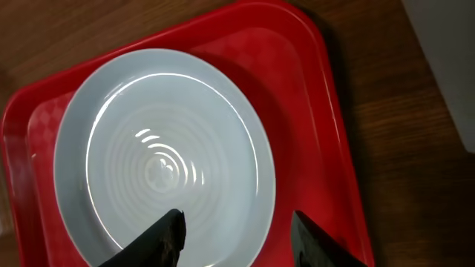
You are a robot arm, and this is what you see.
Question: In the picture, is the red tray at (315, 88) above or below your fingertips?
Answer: above

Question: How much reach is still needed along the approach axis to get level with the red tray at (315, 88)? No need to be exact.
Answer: 8 cm

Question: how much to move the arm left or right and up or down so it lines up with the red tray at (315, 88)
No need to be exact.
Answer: right 5 cm / up 3 cm

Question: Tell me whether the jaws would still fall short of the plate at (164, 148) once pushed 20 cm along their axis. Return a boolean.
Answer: false

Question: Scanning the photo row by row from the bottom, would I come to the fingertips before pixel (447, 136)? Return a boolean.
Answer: true

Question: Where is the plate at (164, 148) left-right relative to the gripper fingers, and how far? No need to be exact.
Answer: left 6 cm

